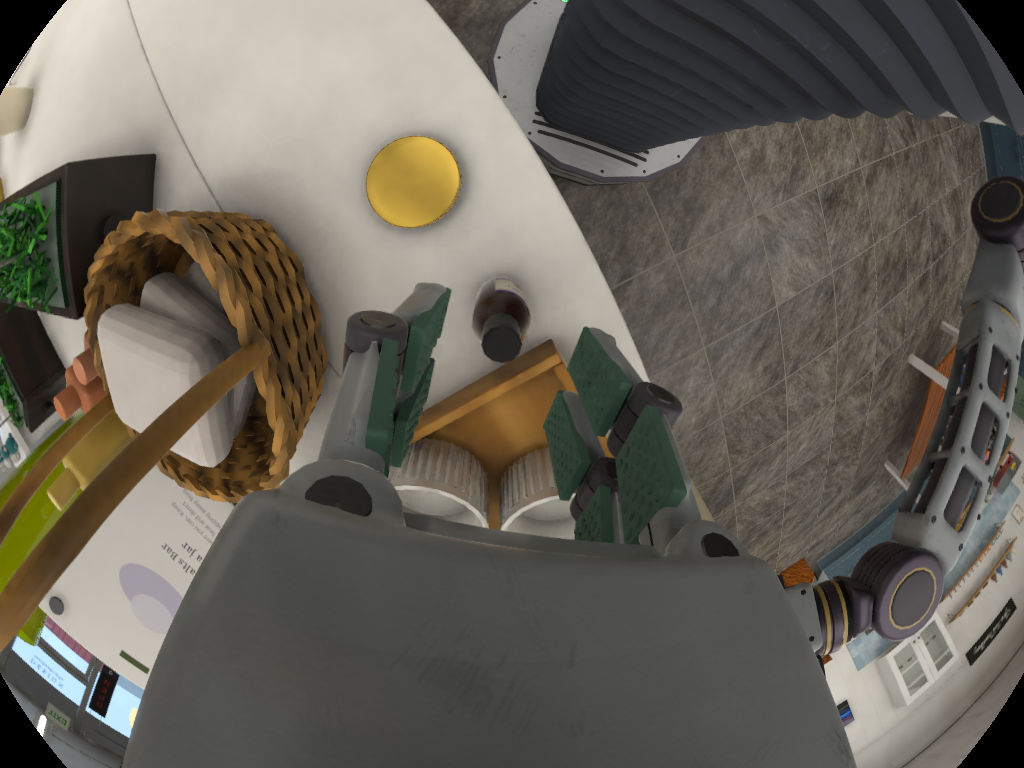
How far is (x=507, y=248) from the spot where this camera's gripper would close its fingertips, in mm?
125

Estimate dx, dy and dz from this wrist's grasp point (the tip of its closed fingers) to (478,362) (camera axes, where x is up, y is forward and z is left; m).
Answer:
(0.015, 0.128, 0.021)

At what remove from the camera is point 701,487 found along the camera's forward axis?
165.2cm

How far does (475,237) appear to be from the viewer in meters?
0.214

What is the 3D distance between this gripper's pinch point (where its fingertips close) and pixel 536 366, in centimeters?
10.3

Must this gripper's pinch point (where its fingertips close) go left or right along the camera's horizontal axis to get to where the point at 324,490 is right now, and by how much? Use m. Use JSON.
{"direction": "left", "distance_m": 0.018}

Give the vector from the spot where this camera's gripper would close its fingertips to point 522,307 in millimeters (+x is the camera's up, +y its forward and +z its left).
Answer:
(40, 55, -9)

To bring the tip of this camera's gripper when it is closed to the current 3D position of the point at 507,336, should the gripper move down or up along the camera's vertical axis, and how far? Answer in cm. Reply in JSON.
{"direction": "up", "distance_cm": 2.1}

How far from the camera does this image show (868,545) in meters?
2.165

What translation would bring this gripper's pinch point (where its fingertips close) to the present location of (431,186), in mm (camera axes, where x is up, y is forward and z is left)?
(117, 56, 44)

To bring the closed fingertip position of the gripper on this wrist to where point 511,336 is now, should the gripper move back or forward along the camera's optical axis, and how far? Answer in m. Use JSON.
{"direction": "forward", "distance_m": 0.032}

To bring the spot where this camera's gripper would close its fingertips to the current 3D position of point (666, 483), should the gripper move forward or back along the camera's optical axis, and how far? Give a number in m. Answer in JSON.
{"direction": "back", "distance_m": 0.066}

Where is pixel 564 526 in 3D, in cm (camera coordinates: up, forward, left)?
(-13.8, 32.2, -5.1)

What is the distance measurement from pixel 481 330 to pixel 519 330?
0.021 metres

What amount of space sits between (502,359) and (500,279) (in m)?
0.072

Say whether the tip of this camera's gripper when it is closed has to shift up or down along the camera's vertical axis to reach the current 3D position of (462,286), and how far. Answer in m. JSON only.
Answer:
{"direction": "up", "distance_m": 0.065}

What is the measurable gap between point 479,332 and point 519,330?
0.92 inches

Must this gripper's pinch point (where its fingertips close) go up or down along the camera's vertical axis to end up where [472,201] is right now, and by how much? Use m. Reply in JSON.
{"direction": "up", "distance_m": 0.115}

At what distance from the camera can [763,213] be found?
0.984 m

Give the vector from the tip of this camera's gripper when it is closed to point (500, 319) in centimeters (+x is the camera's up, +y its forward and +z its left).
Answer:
(3.1, 3.8, 0.2)
